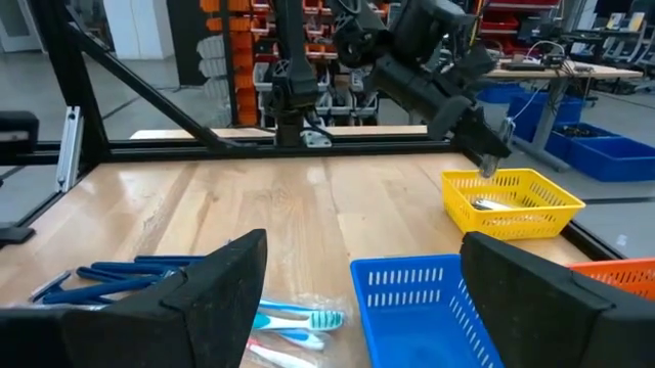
the blue tray at column 424, row 327 separation from fingertips	245 mm
